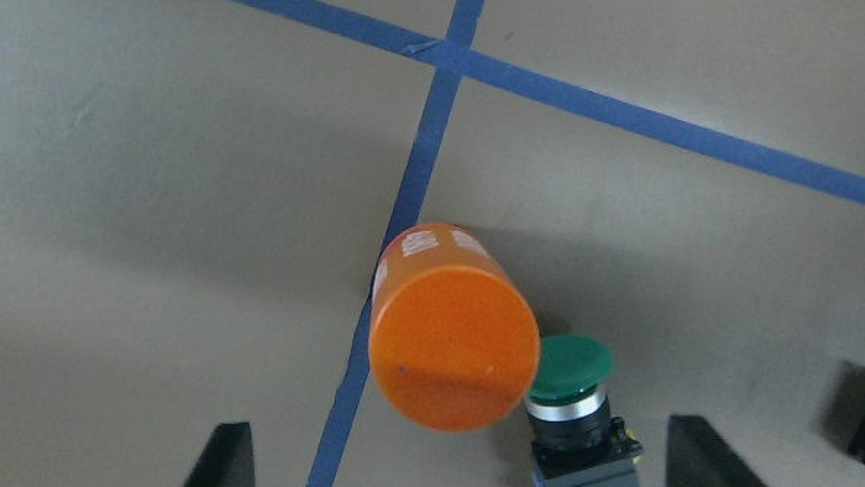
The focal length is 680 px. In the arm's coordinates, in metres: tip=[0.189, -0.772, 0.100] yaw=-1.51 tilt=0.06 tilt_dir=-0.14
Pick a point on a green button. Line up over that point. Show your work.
Green button: pixel (577, 363)
Going straight down, the gripper lands at: (447, 400)
Gap right in the image: about 0.049 m
Gap up in the image: about -0.007 m (as if seen from straight overhead; perspective puts the point's pixel above the landing spot)
Image right, in the arm's axes = (cos(yaw), sin(yaw)) = (cos(-1.51), sin(-1.51)) = (0.061, -0.998)
Image up, in the arm's axes = (-sin(yaw), cos(yaw)) = (0.998, 0.061)
Move = gap right * image right + gap up * image up = 0.049 * (0.061, -0.998) + (-0.007) * (0.998, 0.061) = (-0.004, -0.049) m
Goal = tip + move = (0.189, -0.772) + (-0.004, -0.049) = (0.185, -0.821) m
Distance to move = sqrt((-0.004)^2 + (-0.049)^2) = 0.049 m
Already lined up (within 0.02 m)? 0.049 >= 0.02, so no
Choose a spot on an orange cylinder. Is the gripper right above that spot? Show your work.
Orange cylinder: pixel (453, 338)
Going straight down, the gripper lands at: (447, 400)
Gap right in the image: about 0.002 m
Gap up in the image: about 0.017 m
Image right, in the arm's axes = (cos(yaw), sin(yaw)) = (cos(-1.51), sin(-1.51)) = (0.061, -0.998)
Image up, in the arm's axes = (-sin(yaw), cos(yaw)) = (0.998, 0.061)
Move = gap right * image right + gap up * image up = 0.002 * (0.061, -0.998) + 0.017 * (0.998, 0.061) = (0.017, -0.001) m
Goal = tip + move = (0.189, -0.772) + (0.017, -0.001) = (0.206, -0.773) m
Distance to move = sqrt(0.017^2 + (-0.001)^2) = 0.017 m
Lined up (within 0.02 m)? 0.017 < 0.02, so yes
